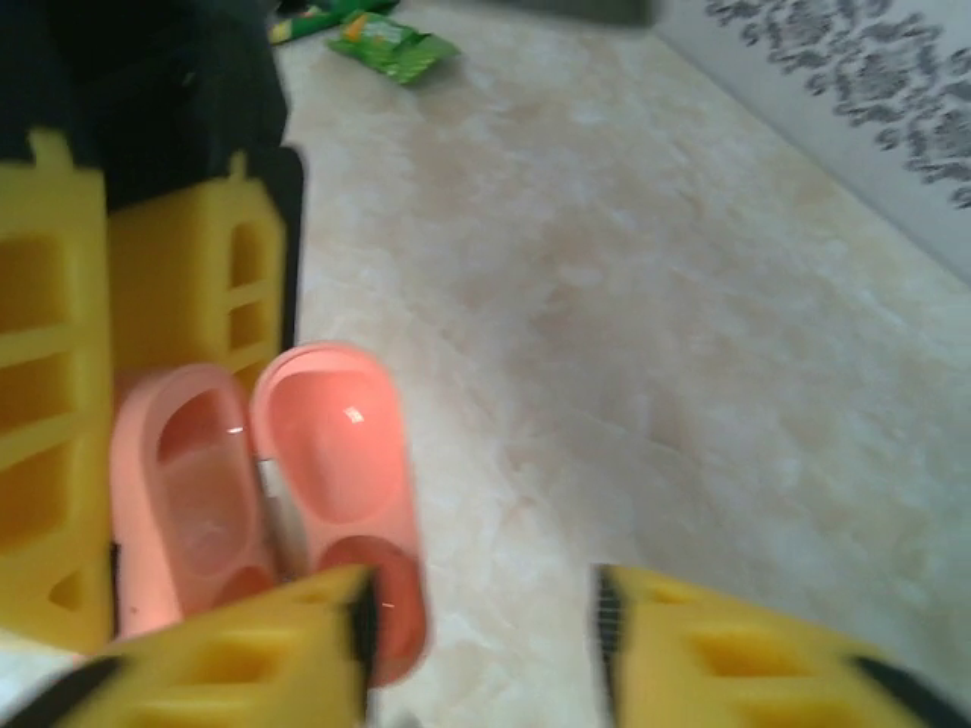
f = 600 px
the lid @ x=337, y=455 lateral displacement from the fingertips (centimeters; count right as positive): -2.4
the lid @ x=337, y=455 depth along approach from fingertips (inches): 0.4
